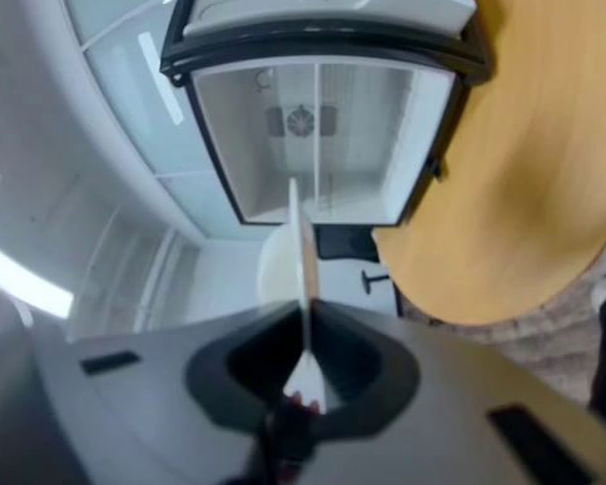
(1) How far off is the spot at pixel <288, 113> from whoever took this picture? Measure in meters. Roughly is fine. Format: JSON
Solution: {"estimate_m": 0.42}
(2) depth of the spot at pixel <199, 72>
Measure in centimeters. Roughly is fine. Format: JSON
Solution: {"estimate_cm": 19}
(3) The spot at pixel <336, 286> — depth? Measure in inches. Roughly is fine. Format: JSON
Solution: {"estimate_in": 84}
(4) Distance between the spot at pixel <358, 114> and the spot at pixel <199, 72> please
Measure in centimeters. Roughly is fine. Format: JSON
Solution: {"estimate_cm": 38}
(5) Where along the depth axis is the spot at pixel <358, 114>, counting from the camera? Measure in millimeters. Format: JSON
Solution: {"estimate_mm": 403}
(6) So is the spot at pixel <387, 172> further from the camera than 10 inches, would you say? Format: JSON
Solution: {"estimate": true}
